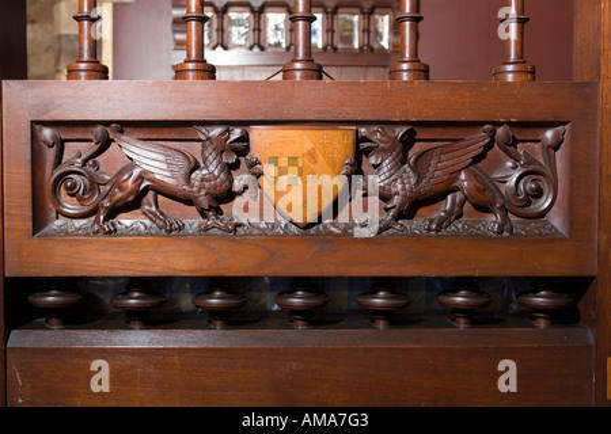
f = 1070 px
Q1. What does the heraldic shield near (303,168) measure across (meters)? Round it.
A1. about 0.11 m

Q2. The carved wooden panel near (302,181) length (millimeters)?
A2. about 588 mm

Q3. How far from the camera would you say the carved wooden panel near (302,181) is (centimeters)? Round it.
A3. about 117 cm

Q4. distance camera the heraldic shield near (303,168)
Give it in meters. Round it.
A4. about 1.17 m

